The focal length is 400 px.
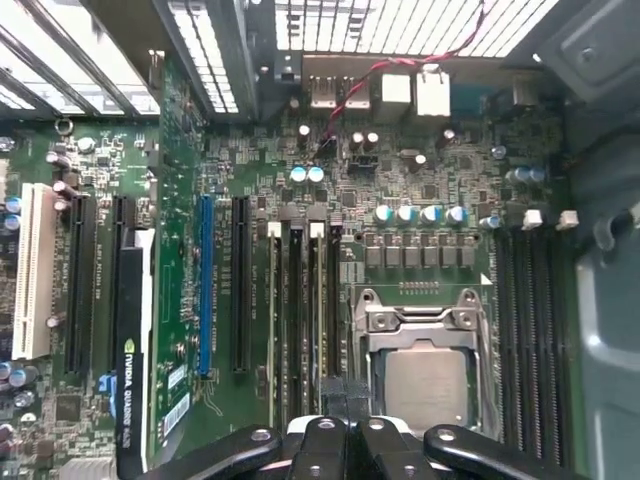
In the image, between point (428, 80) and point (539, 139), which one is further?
point (539, 139)

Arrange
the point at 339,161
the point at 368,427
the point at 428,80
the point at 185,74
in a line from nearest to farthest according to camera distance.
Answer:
1. the point at 368,427
2. the point at 185,74
3. the point at 428,80
4. the point at 339,161

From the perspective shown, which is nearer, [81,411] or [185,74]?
[185,74]

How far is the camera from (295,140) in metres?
0.220

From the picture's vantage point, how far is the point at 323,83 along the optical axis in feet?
0.675

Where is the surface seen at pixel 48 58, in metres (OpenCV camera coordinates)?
(-0.109, -0.075, 0.158)

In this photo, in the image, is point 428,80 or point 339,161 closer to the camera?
point 428,80

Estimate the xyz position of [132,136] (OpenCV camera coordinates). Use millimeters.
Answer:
(-101, -60, 215)

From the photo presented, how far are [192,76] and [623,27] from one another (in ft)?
0.554

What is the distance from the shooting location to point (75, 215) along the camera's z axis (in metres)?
0.199

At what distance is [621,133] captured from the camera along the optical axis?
0.621ft

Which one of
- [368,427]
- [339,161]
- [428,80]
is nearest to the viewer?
[368,427]

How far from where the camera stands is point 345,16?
159mm

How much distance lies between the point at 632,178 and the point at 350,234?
139 millimetres

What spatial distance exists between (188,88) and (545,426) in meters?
0.248

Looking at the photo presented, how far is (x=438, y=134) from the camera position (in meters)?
0.222

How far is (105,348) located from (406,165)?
188 mm

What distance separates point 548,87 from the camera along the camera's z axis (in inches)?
8.40

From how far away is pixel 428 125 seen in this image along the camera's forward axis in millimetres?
209

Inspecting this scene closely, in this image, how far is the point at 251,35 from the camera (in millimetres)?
167

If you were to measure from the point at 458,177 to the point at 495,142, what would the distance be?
0.103 feet

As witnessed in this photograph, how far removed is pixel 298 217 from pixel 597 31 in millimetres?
148

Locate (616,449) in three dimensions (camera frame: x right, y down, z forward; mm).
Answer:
(150, 103, 198)
